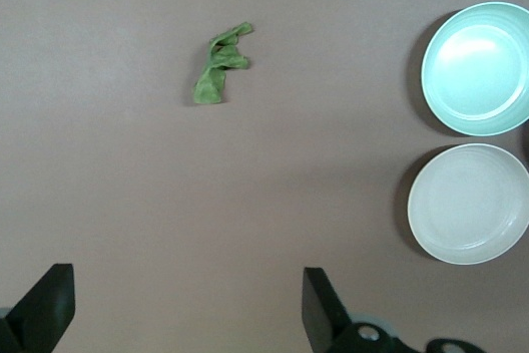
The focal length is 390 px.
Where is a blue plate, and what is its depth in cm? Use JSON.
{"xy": [476, 65], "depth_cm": 59.4}
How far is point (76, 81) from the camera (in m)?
0.609
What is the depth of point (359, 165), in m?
0.625
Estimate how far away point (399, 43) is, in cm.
59.7
